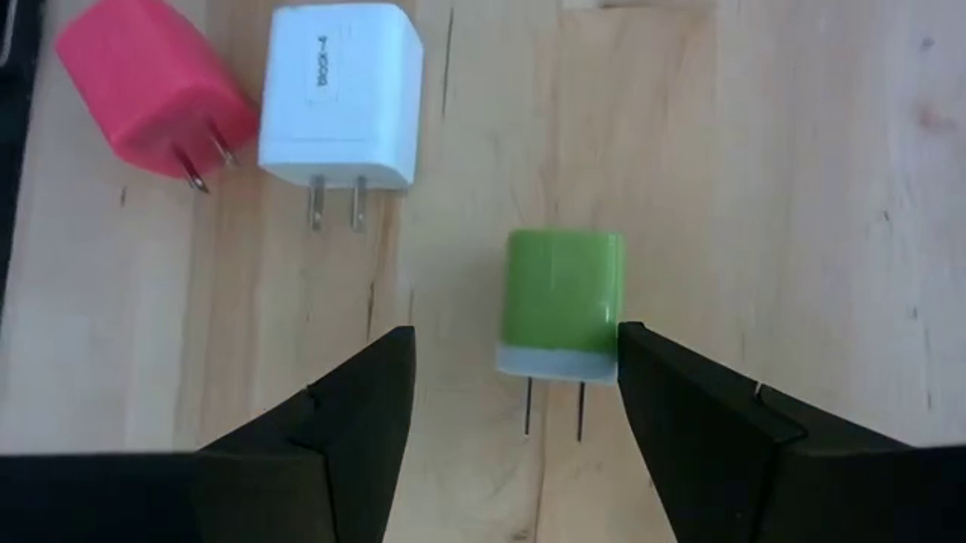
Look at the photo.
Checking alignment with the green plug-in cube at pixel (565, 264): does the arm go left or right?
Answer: Right.
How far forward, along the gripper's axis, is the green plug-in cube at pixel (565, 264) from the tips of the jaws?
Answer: 20 mm.
